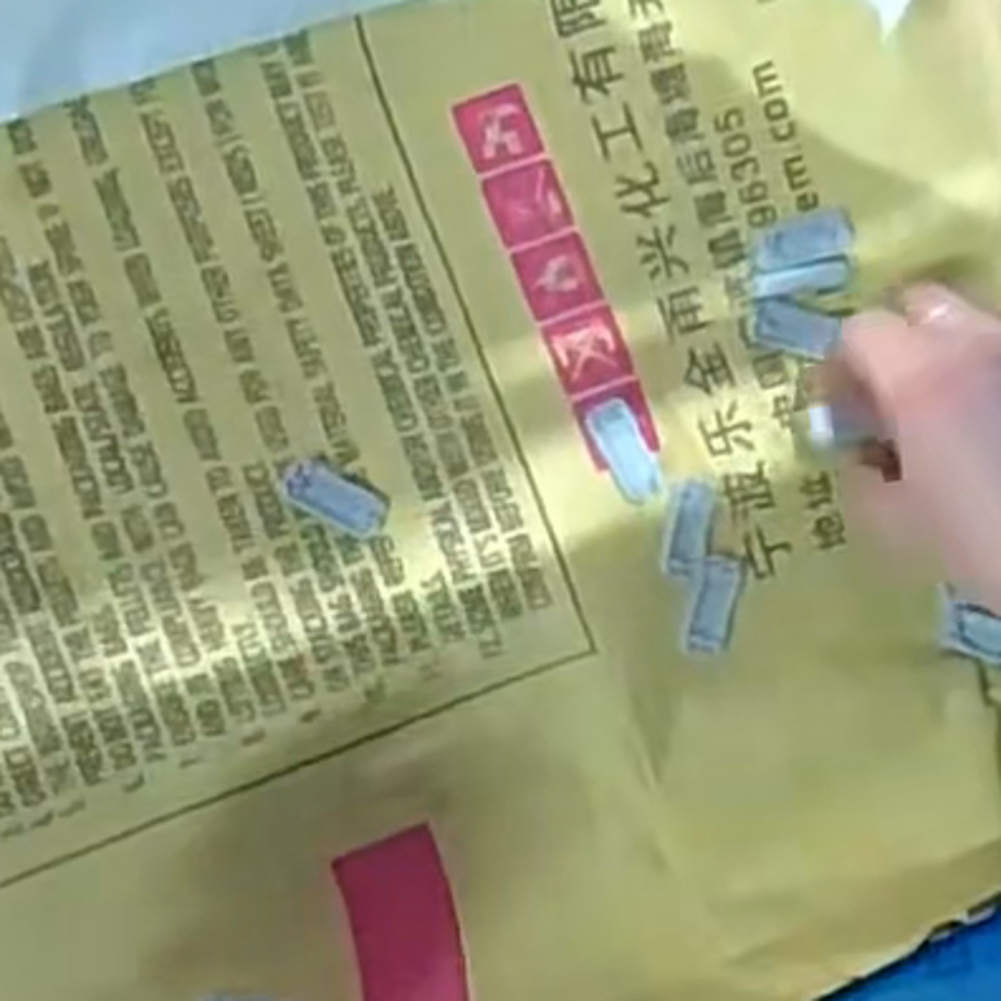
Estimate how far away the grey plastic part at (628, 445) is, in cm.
52.9
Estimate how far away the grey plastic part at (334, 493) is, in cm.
52.1
